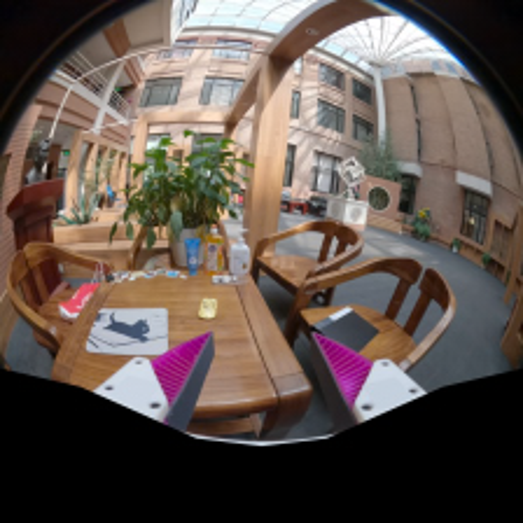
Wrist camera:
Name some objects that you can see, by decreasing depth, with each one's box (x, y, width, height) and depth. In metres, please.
1. white cube sculpture: [325, 196, 44, 35], 5.579 m
2. green potted plant: [413, 208, 19, 32], 5.392 m
3. wooden armchair: [252, 219, 112, 87], 1.384 m
4. wooden armchair: [128, 222, 101, 49], 1.235 m
5. white pump bottle: [229, 229, 21, 49], 0.888 m
6. black laptop: [311, 308, 67, 45], 0.847 m
7. yellow bottle: [205, 224, 19, 52], 0.824 m
8. blue tube: [184, 238, 17, 38], 0.820 m
9. wooden armchair: [292, 259, 163, 112], 0.770 m
10. yellow object: [198, 299, 19, 21], 0.633 m
11. gray cat placemat: [86, 308, 82, 47], 0.454 m

